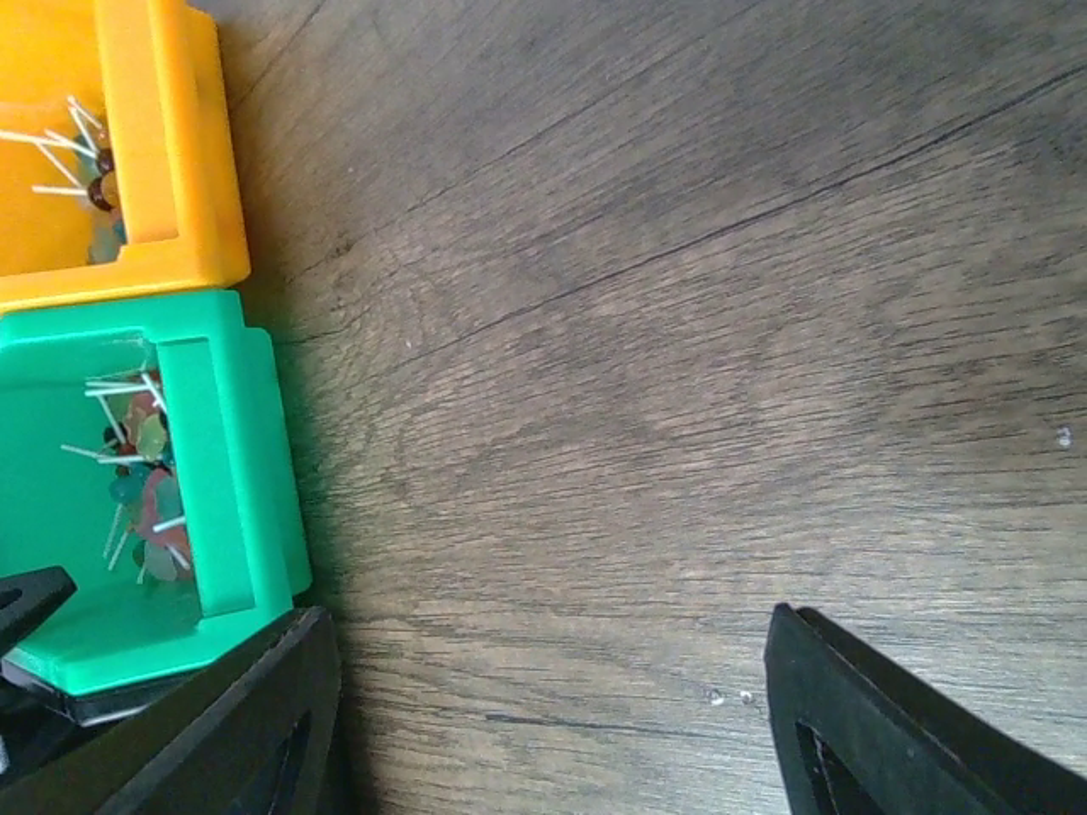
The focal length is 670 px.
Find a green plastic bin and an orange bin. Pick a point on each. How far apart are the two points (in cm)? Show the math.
Green plastic bin: pixel (123, 632), depth ≈ 23.1 cm
Orange bin: pixel (138, 60), depth ≈ 21.3 cm
Offset in the image plane ≈ 19.3 cm
Depth offset = 23.1 - 21.3 = 1.8 cm
Total distance = √(offset in the image plane² + depth offset²) = √(19.3² + 1.8²) = 19.4 cm
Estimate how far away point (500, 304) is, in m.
0.179
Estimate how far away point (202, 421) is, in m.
0.208
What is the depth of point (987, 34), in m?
0.105
